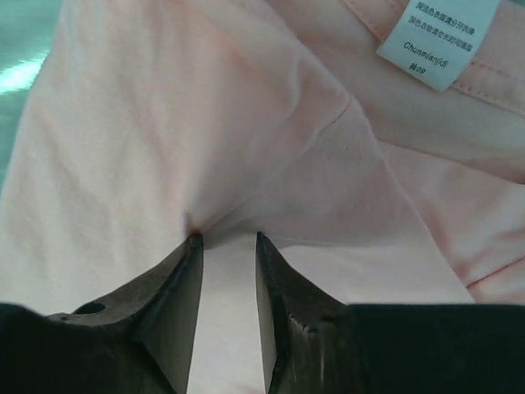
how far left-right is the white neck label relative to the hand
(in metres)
right by 0.070

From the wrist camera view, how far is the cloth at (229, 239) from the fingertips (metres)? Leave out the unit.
0.003

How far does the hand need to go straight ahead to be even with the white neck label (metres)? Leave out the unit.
0.034

